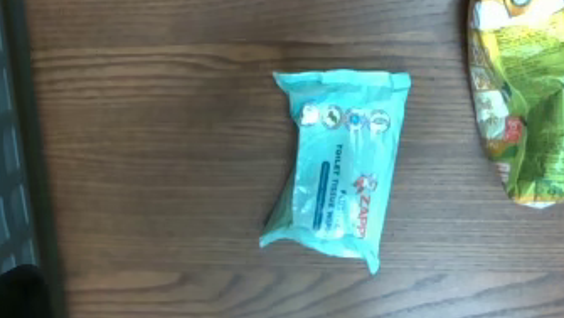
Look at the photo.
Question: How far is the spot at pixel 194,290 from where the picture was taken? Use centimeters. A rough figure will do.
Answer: 41 centimeters

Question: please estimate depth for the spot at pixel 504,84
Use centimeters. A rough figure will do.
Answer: 30 centimeters

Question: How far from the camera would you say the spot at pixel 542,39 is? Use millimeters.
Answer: 277 millimeters

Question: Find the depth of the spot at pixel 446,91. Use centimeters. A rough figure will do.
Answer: 34 centimeters

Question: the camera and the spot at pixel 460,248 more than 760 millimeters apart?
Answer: no

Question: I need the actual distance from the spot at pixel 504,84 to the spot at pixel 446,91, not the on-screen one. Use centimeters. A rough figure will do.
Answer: 5 centimeters

